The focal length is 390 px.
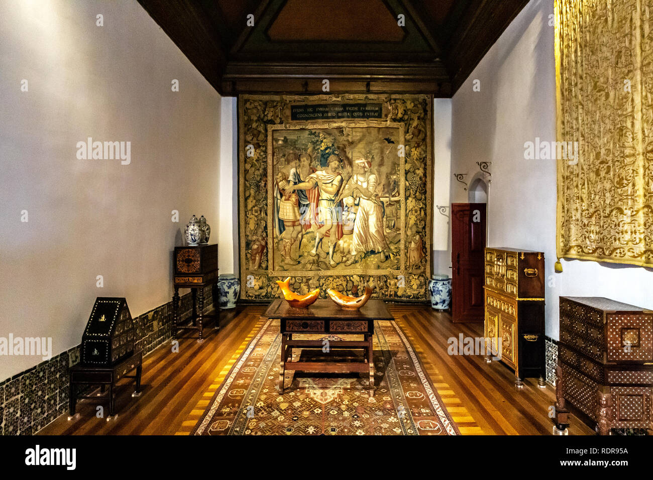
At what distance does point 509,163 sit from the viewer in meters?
5.86

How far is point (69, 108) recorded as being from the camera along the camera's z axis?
3873mm

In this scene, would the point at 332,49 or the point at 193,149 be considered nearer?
the point at 193,149

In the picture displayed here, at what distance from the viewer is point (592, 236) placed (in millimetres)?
3803

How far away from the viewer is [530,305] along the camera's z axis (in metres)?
4.57

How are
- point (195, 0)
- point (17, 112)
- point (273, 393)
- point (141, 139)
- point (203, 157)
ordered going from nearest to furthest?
point (17, 112) < point (273, 393) < point (141, 139) < point (195, 0) < point (203, 157)

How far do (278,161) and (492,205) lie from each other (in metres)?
4.93

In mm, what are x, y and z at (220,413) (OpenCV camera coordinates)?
(-1039, 1702, 3781)

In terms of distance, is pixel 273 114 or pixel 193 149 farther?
pixel 273 114

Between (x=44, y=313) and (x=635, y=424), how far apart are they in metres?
5.06

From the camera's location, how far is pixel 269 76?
9117mm

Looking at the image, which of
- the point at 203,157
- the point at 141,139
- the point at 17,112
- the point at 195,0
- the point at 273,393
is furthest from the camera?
the point at 203,157

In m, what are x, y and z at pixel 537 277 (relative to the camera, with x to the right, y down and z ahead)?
(2.49, 0.45, 4.56)

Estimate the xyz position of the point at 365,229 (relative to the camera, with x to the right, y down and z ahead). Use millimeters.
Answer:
(938, -257, 9195)

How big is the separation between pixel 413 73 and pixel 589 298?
7141 mm

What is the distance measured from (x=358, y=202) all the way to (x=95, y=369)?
6.62 m

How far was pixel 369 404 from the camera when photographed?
4.01 m

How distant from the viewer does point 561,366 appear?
11.9 ft

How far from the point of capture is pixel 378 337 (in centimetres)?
662

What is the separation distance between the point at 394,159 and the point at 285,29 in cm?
381

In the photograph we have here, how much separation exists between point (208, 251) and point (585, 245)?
542 centimetres

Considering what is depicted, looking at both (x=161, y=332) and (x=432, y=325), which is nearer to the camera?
(x=161, y=332)

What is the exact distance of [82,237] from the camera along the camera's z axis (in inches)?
159
